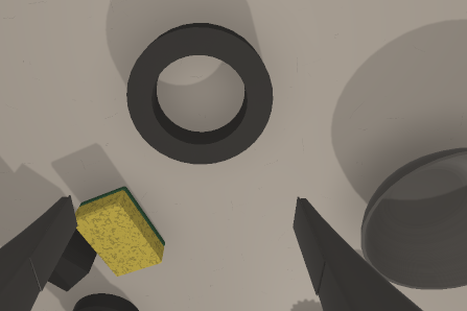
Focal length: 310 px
The TCP must translate sideways to align with the sponge at [120, 232], by 75 millimeters to the left.
Horizontally, the cube at [73, 263] is offset from the gripper to the left.
With respect to the gripper tips, the lateral displacement of the bowl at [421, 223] is 229 millimeters to the right.
The side-to-side move that centers the gripper on the surface at [157, 108] is 34 millimeters to the left.
Distance from the claw tips to the roll of tape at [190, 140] is estimated at 143 millimeters.
Measured in the wrist cam image, the cube at [73, 263]'s vertical distance from the end effector's aim line is 169 millimeters down.
Looking down the gripper's axis, the fingertips are behind the surface at [452, 86] by 152 millimeters.
